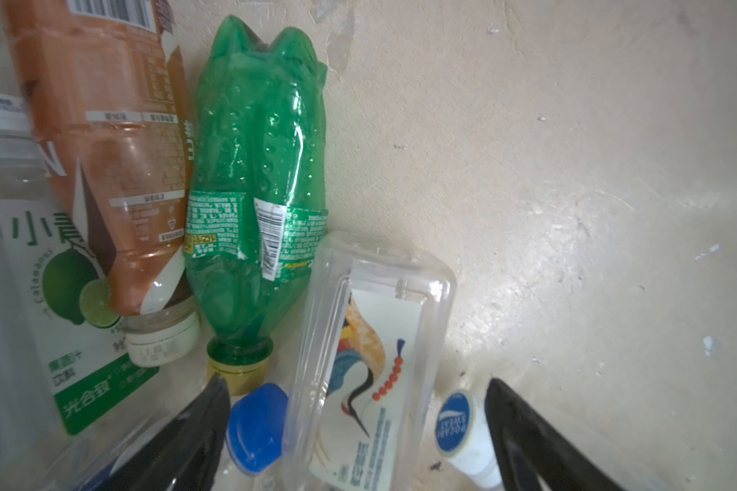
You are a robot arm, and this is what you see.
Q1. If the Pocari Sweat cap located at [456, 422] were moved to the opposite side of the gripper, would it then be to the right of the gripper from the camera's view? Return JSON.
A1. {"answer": "no"}

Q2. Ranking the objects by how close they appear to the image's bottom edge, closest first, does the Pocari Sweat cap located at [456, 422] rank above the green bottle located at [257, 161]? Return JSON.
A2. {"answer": "yes"}

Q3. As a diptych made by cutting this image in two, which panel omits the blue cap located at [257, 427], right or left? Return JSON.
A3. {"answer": "right"}

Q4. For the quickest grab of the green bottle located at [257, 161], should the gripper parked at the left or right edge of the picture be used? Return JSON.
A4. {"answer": "left"}

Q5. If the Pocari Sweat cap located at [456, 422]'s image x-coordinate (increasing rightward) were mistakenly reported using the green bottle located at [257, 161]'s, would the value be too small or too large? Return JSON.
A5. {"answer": "too small"}

